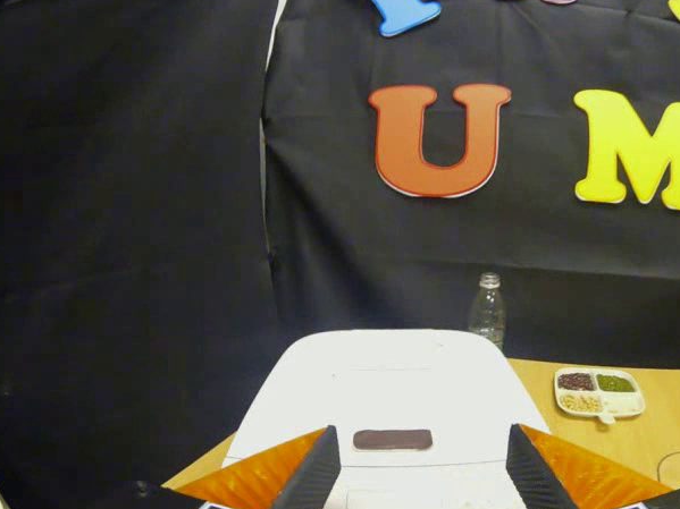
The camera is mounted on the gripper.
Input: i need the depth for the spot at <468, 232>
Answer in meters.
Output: Roughly 0.724 m from the viewpoint.
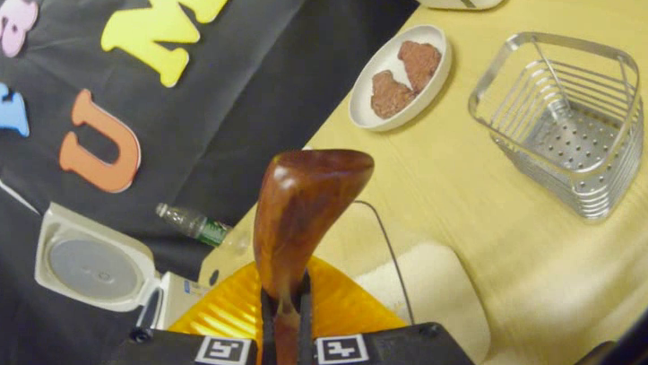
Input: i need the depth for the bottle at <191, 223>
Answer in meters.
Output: Roughly 0.559 m from the viewpoint.
